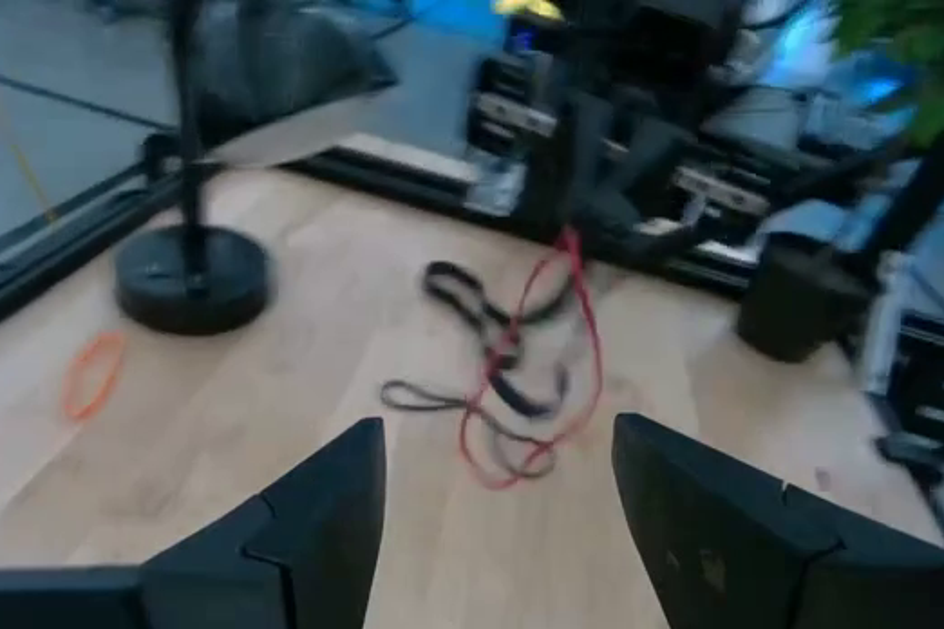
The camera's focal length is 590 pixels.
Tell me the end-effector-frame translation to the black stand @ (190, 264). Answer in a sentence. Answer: Shift 8.5 inches to the left, 2.2 inches down and 14.5 inches forward.
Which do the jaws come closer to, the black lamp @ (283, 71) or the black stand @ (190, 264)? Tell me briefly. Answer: The black lamp.
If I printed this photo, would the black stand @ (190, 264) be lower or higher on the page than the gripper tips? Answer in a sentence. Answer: In the photo, the black stand @ (190, 264) appears higher than the gripper tips.
